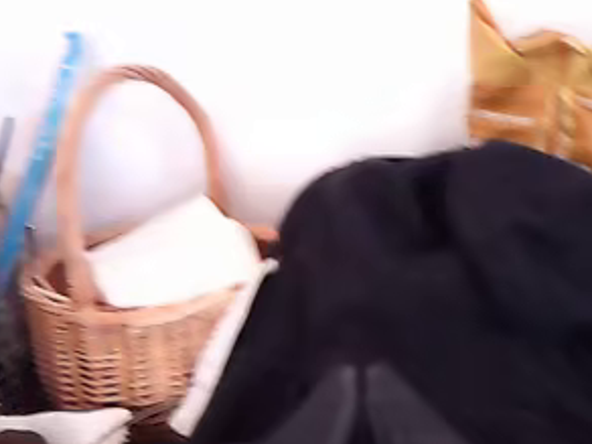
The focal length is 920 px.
> What's the camera's distance to the surface at [507, 361]?
1. 15.1 cm 2. 53.1 cm 3. 99.6 cm 4. 28.3 cm
2.
> What's the camera's distance to the surface at [149, 106]?
1. 100.0 cm 2. 68.5 cm
2.
> What's the camera's distance to the surface at [290, 266]?
1. 39.6 cm 2. 55.6 cm
2.
> What's the camera's distance to the surface at [487, 183]?
1. 94.4 cm 2. 31.0 cm 3. 54.1 cm
3.
> What's the camera's distance to the surface at [414, 412]?
1. 24.2 cm 2. 11.5 cm 3. 35.2 cm 4. 16.7 cm
2.
> What's the camera's distance to the surface at [481, 384]?
1. 21.1 cm 2. 33.3 cm 3. 52.6 cm 4. 13.3 cm
3.
> How far does the surface at [88, 268] lie from the point of view of this shot?
1. 61.1 cm 2. 122.9 cm
1.
